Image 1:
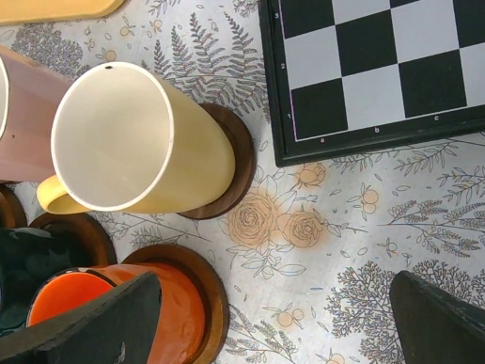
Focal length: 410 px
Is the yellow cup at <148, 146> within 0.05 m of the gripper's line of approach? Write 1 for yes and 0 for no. 0
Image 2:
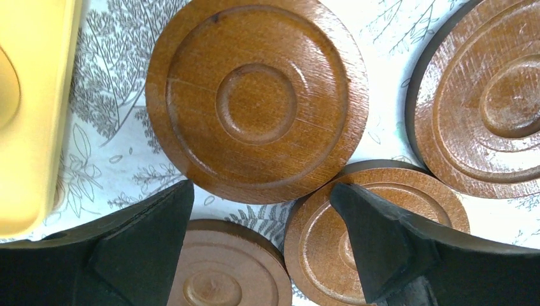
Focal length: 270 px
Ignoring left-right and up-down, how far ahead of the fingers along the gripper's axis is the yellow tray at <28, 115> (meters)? 0.029 m
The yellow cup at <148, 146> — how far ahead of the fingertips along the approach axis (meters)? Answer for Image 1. 0.134 m
